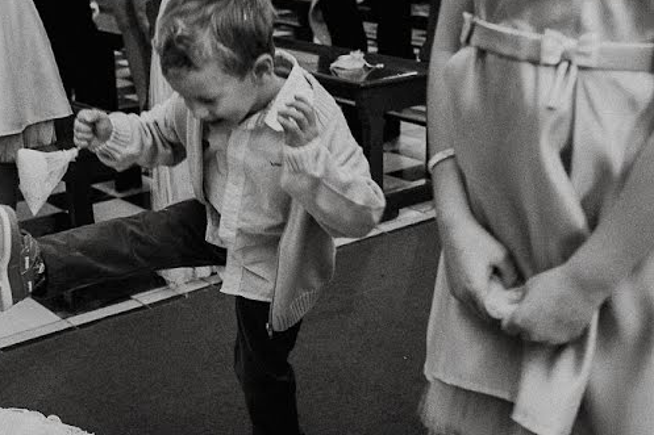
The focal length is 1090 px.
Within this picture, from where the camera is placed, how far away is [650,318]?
1.23 meters

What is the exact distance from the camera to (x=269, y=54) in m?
1.99

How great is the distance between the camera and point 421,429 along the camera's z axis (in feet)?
8.25

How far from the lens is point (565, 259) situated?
128cm

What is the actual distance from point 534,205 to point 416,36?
710 cm

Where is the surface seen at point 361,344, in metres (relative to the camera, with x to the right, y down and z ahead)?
(0.09, 0.35, 2.95)

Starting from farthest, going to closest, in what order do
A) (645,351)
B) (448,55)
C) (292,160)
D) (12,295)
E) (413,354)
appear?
(413,354) > (12,295) > (292,160) > (448,55) > (645,351)

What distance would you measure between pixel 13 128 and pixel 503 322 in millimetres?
2306

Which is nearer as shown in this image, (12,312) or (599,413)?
(599,413)

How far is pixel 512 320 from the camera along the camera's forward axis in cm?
127

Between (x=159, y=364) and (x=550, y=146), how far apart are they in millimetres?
1827

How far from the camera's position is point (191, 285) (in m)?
3.46

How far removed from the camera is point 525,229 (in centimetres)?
131

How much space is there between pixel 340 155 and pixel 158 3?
1.01 metres

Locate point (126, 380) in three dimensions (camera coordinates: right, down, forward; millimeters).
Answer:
(-519, 424, 2785)

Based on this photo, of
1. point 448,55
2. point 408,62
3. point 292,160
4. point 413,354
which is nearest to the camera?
point 448,55

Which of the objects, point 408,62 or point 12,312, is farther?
point 408,62

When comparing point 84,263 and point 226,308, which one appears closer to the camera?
point 84,263

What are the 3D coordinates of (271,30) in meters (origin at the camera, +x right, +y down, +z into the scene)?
(-0.10, -0.34, 1.99)

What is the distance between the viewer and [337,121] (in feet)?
6.49

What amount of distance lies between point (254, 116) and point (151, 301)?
1.42 meters

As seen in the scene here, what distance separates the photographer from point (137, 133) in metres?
2.24

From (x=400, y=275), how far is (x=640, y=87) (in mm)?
2280
